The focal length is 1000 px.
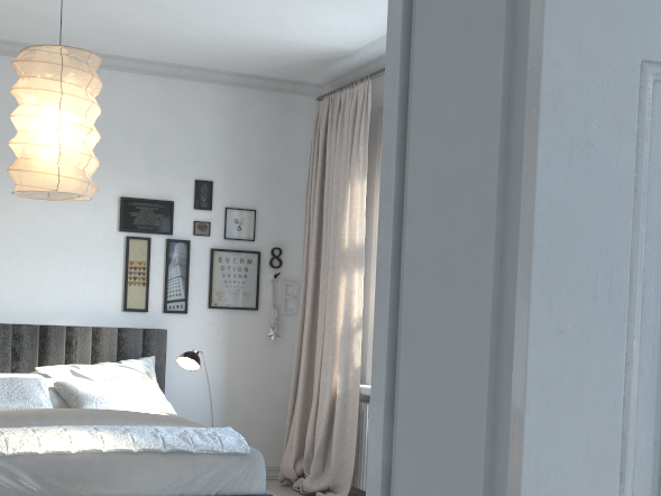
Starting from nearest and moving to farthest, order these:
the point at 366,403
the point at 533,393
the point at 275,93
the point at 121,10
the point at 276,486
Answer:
1. the point at 533,393
2. the point at 121,10
3. the point at 366,403
4. the point at 276,486
5. the point at 275,93

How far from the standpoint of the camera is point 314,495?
643 cm

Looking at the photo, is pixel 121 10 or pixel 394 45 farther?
pixel 121 10

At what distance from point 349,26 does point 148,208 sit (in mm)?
1898

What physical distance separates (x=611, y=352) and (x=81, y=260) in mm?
5706

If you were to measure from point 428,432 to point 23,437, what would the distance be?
3402 millimetres

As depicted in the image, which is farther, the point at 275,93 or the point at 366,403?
the point at 275,93

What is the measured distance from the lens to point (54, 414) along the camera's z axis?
507 cm

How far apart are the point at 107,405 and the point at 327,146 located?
2.27 meters

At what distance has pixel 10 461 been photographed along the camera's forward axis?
13.7 ft

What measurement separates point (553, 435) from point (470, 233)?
0.27 metres

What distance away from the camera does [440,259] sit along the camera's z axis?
1.30m

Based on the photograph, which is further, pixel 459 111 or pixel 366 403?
pixel 366 403

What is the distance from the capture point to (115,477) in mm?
4311

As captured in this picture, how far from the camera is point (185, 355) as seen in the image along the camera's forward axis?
6125 mm

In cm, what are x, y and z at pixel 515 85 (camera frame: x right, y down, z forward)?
(22, -19, 120)

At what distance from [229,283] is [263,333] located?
1.44ft

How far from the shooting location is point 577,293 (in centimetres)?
113

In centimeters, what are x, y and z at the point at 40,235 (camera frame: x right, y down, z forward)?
(-188, -9, 640)

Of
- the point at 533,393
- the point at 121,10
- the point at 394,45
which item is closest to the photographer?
the point at 533,393

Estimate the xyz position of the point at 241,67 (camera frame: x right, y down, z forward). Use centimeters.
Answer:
(-60, -120, 678)

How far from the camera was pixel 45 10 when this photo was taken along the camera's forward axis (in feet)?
18.4

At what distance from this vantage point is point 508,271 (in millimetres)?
1182
